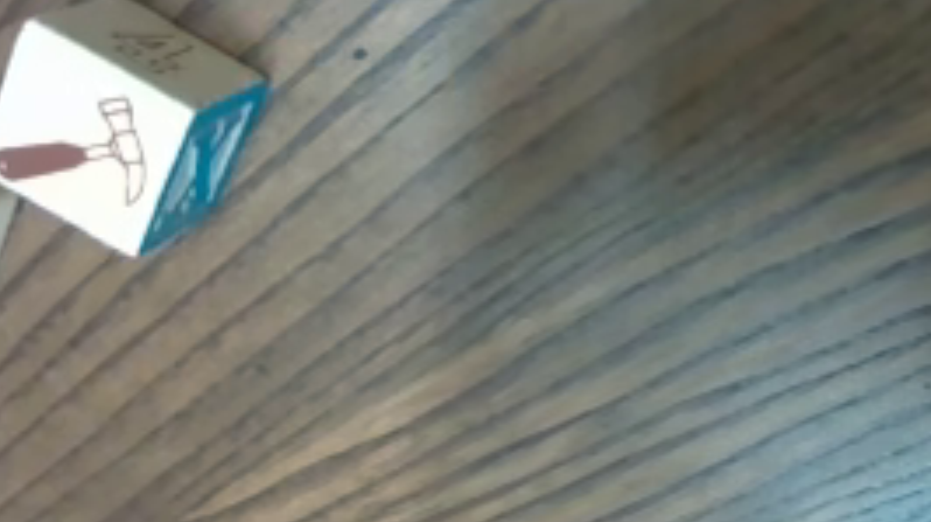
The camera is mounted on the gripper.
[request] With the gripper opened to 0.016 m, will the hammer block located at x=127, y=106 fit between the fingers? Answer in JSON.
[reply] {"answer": false}
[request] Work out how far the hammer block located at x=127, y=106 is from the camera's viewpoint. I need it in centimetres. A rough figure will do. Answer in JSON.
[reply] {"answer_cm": 18}
